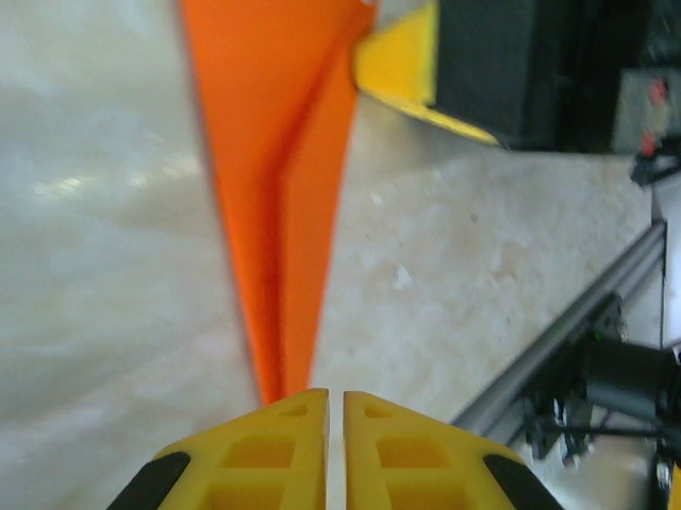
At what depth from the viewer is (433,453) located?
0.070 meters

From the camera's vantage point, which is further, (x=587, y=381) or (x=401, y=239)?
(x=587, y=381)

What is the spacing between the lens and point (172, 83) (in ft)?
0.417

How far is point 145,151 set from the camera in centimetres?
12.4

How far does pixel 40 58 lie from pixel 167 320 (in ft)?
0.259

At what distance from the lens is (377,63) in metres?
0.158

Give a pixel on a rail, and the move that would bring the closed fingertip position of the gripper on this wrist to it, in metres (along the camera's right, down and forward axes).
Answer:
[572, 323], offset (0.208, 0.022, 0.268)

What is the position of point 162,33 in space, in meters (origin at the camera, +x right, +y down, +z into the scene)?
(-0.051, -0.067, 0.124)

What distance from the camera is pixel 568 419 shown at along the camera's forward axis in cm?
34.1

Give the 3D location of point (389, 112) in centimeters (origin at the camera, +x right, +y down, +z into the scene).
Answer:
(2.6, -6.7, 19.0)

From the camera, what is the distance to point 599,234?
392 mm

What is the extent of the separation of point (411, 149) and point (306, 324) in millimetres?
99

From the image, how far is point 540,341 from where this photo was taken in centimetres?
32.6

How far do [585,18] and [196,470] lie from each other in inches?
6.71

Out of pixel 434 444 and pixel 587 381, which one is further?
pixel 587 381

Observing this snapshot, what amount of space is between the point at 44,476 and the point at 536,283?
0.305 metres

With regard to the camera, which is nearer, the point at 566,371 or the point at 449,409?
the point at 449,409

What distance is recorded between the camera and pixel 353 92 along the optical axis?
0.174 metres
